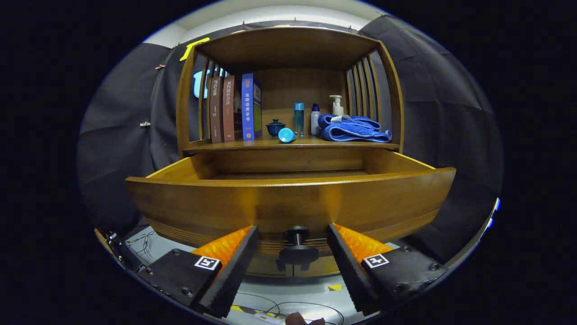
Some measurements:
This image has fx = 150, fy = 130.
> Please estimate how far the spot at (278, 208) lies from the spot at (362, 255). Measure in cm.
9
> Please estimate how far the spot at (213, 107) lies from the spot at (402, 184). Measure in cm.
51
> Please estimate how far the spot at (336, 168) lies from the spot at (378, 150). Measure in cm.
13
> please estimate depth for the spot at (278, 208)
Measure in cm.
14
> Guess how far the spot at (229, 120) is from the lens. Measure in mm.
425
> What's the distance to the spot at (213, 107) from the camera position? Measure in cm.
39
